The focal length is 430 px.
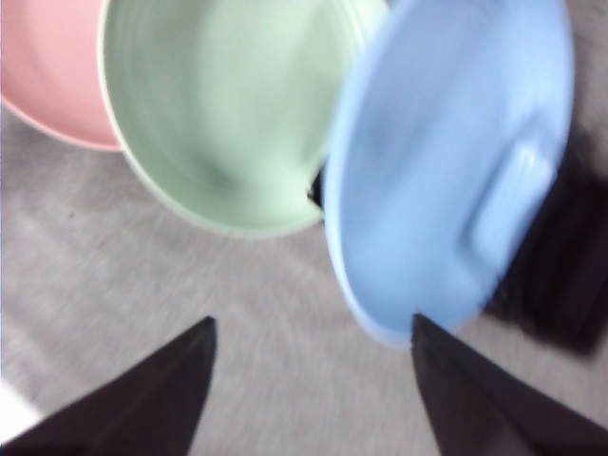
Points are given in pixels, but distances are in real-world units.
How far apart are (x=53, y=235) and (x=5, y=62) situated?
5.83 inches

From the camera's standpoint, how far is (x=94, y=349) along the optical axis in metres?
0.352

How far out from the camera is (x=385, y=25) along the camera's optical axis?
172mm

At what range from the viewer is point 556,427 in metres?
0.069

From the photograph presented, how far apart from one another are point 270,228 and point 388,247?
8.3cm

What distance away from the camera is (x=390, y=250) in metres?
0.245

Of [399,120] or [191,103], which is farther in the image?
[191,103]

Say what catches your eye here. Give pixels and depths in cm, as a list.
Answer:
- blue plate (446, 170): 25.9 cm

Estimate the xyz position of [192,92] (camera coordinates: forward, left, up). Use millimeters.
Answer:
(268, 74, 84)

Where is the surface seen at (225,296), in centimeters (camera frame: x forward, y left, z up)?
(33.5, 6.7, -5.5)

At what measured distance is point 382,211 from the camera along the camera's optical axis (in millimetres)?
235

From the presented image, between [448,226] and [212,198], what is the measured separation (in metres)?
0.153

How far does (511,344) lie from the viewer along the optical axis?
293 mm

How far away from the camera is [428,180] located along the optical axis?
252 mm

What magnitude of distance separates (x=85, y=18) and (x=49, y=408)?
12.24 inches

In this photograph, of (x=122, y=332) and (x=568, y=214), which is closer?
(x=568, y=214)

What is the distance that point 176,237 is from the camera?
354mm

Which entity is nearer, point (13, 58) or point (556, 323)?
point (556, 323)
